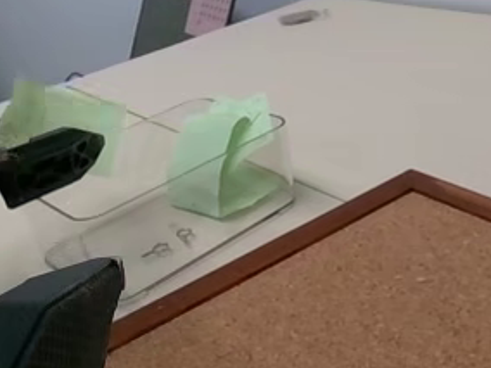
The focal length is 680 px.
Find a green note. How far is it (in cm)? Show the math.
Location: (215, 180)
Opposite edges: (210, 109), (232, 214)
Span in the image = √((232 − 210)² + (214 − 109)²) = 107 px
Actual span ≈ 7.2 cm
Distance = focal length × actual span / span in the image = 680 × 7.2 / 107 = 45.8 cm
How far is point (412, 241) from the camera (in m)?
0.355
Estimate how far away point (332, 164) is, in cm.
47.2
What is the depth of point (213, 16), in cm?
102.4
